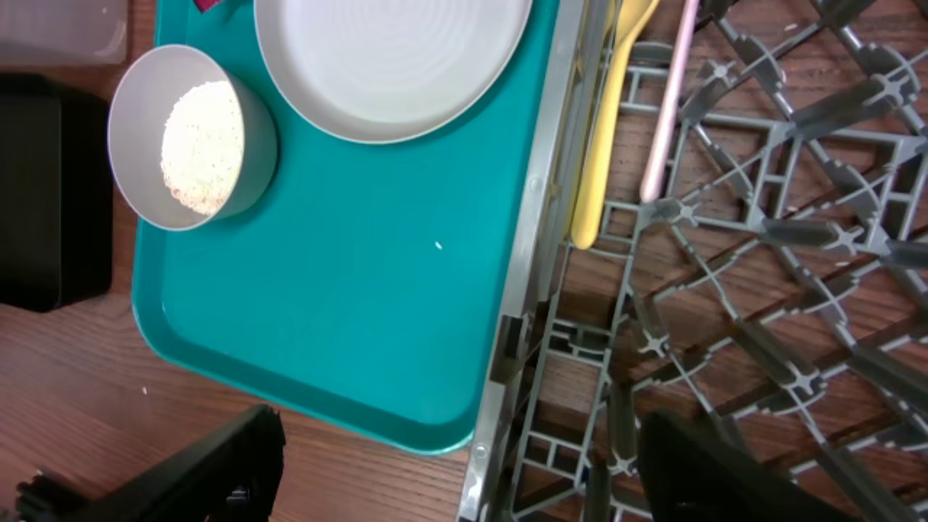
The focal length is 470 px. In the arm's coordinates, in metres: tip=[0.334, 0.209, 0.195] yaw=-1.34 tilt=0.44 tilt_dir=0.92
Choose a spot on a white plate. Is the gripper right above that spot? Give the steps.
White plate: pixel (382, 64)
Where the gripper would land: (540, 310)
Offset right in the picture ≈ -0.113 m
Offset up in the picture ≈ 0.140 m
Picture right, in the arm's axes = (cos(yaw), sin(yaw)) = (cos(-1.34), sin(-1.34)) = (0.229, -0.973)
Picture up, in the arm's axes = (-sin(yaw), cos(yaw)) = (0.973, 0.229)
Move = offset right × picture right + offset up × picture up = -0.113 × (0.229, -0.973) + 0.140 × (0.973, 0.229) = (0.110, 0.142) m
New position = tip + move = (0.334, 0.209) + (0.110, 0.142) = (0.444, 0.351) m
Length of the move = √(0.110² + 0.142²) = 0.180 m
Lined up (within 0.02 m)? 0.180 ≥ 0.02, so no
